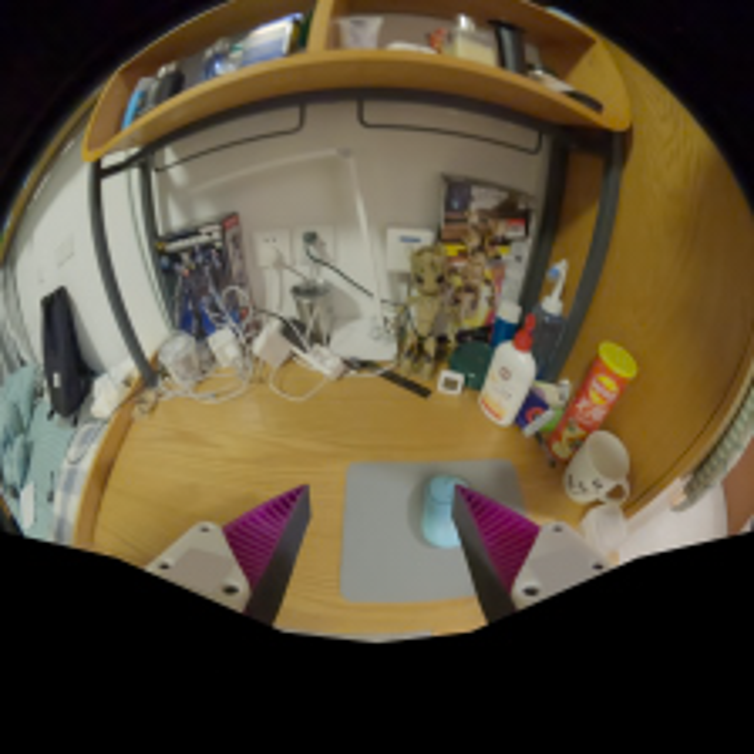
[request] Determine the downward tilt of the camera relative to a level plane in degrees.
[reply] roughly 43°
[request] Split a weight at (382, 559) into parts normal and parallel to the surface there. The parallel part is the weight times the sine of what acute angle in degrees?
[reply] roughly 1°
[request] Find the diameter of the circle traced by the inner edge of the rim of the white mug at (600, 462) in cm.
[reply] roughly 8.3 cm
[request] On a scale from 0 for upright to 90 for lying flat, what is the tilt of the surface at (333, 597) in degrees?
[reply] roughly 90°
